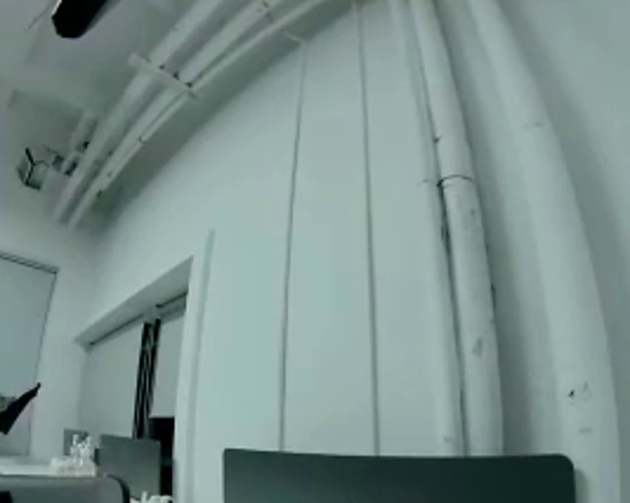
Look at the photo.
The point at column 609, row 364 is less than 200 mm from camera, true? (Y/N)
N
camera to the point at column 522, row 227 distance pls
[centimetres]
65.9 cm
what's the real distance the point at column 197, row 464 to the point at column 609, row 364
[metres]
1.230 m
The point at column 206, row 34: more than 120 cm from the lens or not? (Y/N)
Y
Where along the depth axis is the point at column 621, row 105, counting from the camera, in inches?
23.7 in
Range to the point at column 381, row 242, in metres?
0.892 m
